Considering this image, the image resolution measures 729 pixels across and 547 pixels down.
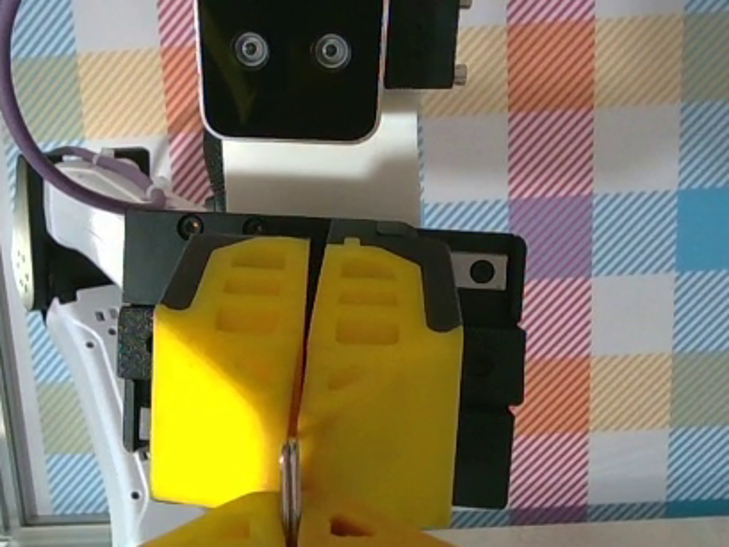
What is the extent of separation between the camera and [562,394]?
0.798 m

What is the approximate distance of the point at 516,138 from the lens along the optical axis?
737 millimetres

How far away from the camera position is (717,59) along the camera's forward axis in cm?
74.2

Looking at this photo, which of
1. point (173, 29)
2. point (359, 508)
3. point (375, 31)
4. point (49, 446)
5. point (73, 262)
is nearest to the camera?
point (359, 508)

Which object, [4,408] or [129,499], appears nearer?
[129,499]

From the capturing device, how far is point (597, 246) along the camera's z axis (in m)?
0.768

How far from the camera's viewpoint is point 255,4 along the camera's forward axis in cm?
15.0

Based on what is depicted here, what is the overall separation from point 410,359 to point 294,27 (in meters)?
0.083

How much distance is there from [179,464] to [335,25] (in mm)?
98

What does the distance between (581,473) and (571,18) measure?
1.598ft

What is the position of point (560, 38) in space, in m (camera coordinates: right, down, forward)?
(0.193, -0.234, 0.722)

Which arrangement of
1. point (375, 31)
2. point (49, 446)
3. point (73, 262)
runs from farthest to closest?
point (49, 446), point (73, 262), point (375, 31)

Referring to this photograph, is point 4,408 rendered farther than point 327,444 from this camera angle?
Yes

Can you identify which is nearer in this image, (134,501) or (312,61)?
(312,61)

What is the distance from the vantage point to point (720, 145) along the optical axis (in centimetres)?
75.9

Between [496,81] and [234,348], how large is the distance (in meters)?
0.666

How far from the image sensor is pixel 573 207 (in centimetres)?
75.7

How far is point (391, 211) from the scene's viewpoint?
197mm

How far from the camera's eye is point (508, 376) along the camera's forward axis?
0.576ft

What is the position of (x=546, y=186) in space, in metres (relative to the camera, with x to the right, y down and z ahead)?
(0.185, -0.090, 0.750)

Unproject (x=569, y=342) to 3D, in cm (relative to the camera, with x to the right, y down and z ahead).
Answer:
(21.8, 7.5, 78.4)

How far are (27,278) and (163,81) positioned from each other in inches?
12.32

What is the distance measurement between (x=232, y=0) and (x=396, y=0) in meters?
0.036
